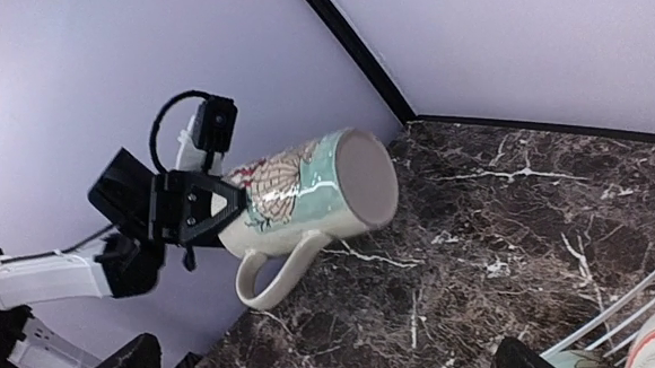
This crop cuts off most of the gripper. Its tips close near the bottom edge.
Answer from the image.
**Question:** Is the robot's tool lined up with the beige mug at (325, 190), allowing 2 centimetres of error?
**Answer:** No

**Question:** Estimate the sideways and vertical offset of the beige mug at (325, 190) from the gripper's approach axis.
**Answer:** Left by 0.1 centimetres / down by 3.5 centimetres

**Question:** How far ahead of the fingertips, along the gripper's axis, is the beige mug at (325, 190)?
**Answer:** 16.1 centimetres

